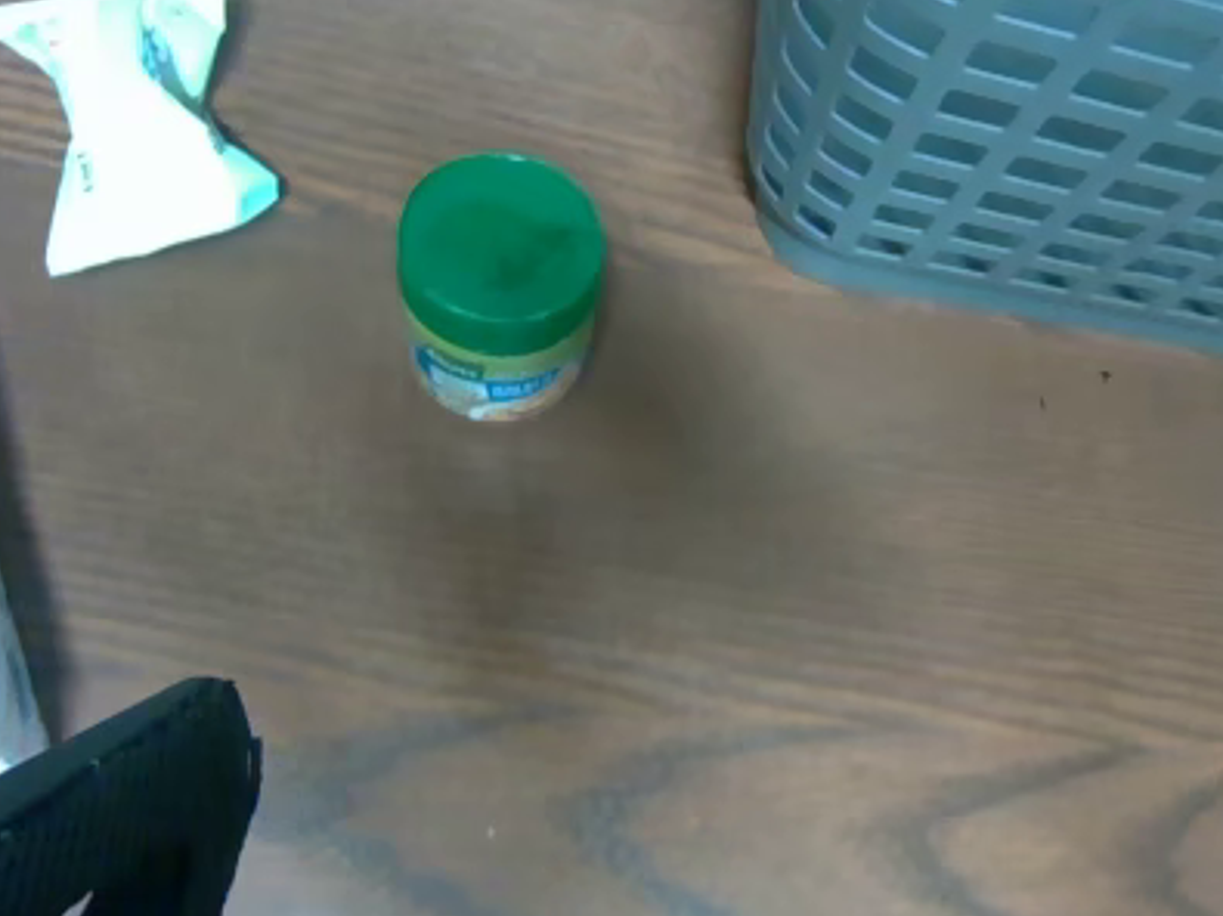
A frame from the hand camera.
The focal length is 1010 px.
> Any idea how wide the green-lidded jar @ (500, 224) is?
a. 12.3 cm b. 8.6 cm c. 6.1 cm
c
